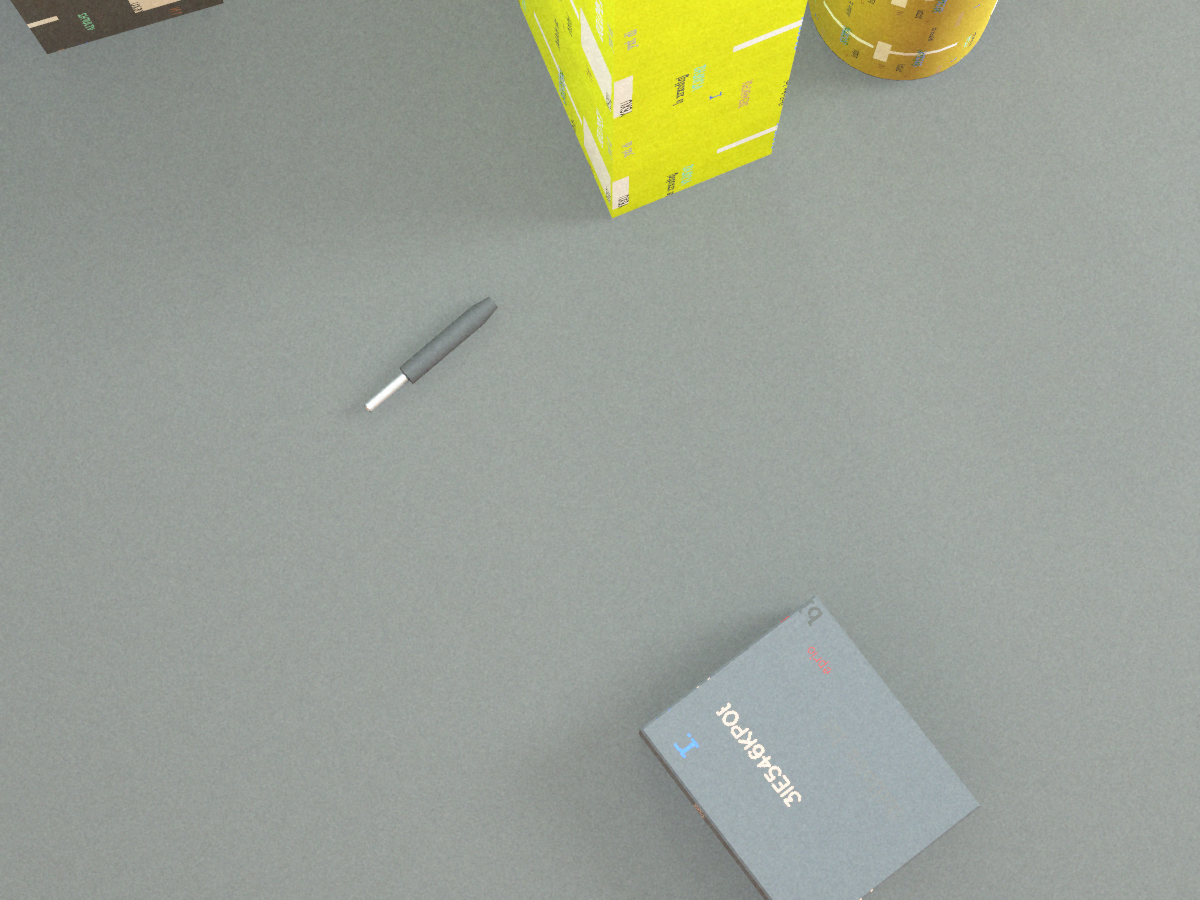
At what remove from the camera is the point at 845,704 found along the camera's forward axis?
0.765 m

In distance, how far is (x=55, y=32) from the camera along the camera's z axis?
81.7 centimetres

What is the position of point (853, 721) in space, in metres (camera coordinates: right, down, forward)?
(0.083, 0.089, 0.764)

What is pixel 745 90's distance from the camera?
74.0 cm

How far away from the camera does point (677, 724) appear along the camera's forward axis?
0.764 meters

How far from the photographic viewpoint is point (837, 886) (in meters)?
0.754

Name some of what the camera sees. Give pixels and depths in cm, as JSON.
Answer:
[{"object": "plug", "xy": [436, 350], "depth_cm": 80.7}]

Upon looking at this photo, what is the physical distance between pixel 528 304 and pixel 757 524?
0.366 ft

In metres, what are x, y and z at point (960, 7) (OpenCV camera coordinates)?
(0.118, -0.145, 0.762)

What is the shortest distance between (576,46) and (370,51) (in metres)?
0.130

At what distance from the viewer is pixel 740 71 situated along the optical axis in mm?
719

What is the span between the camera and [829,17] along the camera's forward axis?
31.80 inches

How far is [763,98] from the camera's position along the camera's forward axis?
2.483 ft

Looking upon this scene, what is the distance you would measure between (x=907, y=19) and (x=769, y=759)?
248 mm

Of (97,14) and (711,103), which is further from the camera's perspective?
(97,14)

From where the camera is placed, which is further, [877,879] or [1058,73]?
[1058,73]

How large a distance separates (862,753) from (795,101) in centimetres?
23.5
